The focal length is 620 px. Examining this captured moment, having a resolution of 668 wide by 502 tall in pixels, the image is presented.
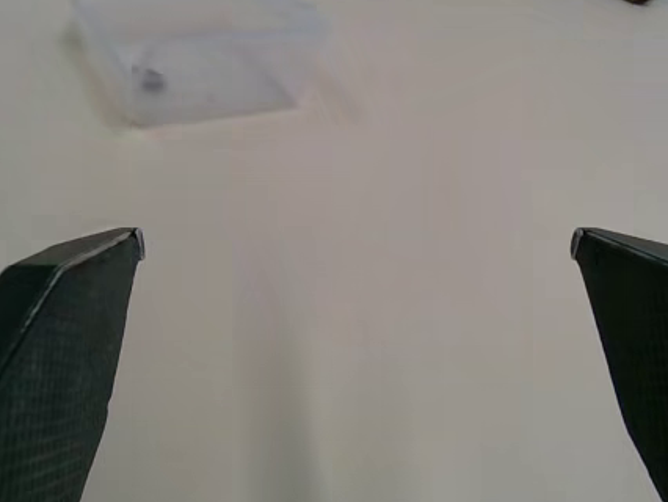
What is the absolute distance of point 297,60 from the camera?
0.308 meters

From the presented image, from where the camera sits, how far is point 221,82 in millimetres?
293

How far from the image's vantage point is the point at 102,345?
8.3 cm

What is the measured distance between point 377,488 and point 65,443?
0.121m

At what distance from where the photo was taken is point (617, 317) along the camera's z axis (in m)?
0.088

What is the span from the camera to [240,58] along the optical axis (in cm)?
28.8

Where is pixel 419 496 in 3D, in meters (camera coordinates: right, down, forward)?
(0.024, 0.068, 0.177)

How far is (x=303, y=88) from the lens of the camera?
0.324 meters

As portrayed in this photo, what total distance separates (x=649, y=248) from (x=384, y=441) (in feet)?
0.400

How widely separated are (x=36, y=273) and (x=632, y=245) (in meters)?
0.077

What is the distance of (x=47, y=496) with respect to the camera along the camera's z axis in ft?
0.221

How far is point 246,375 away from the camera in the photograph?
195mm

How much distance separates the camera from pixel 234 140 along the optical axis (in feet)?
0.984

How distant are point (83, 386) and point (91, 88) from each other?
26.5 cm

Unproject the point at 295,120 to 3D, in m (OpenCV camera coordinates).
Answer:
(-0.020, -0.071, 0.326)

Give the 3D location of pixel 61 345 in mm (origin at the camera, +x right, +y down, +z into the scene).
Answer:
(-31, 11, 71)
